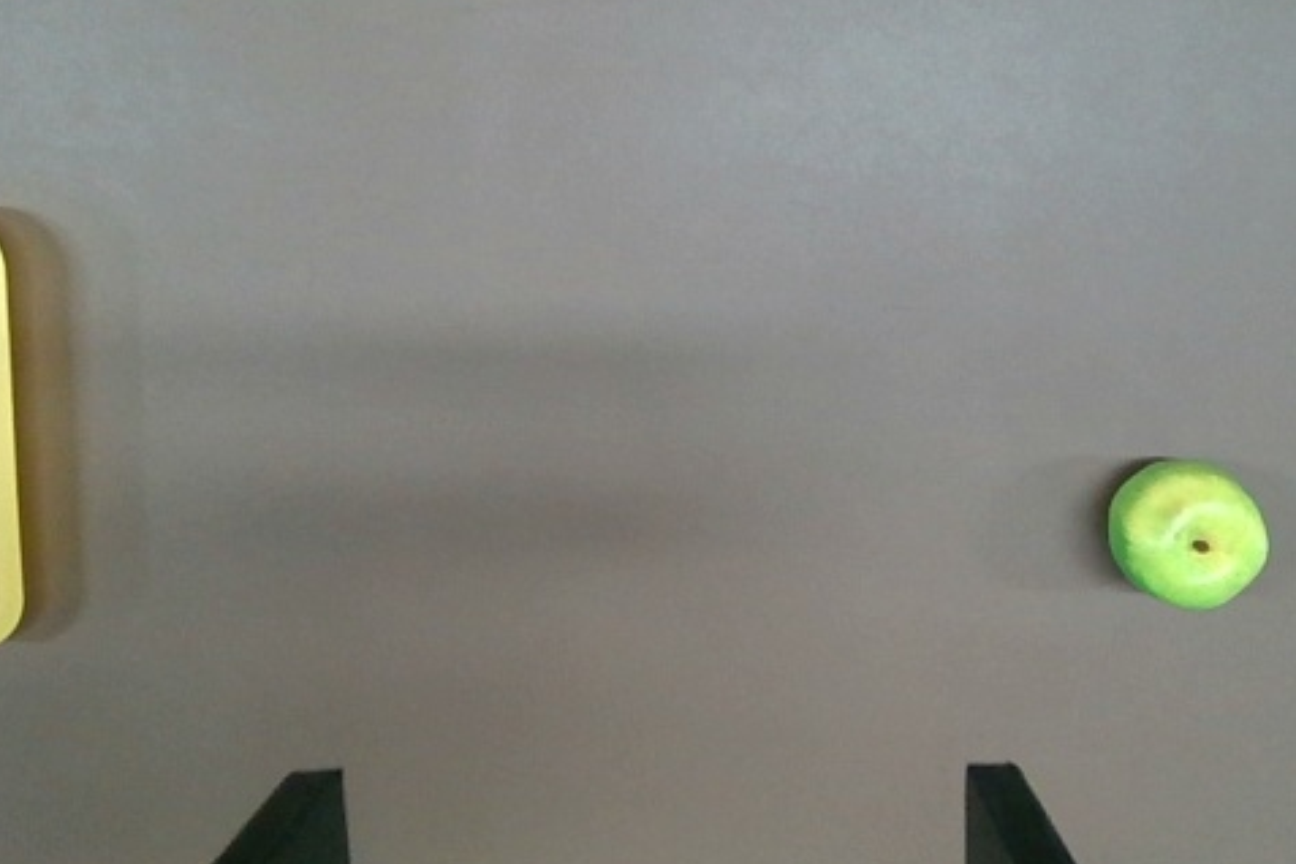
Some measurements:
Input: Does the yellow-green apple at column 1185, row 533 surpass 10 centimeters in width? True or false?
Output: false
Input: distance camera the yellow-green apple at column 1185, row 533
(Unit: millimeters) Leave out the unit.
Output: 559
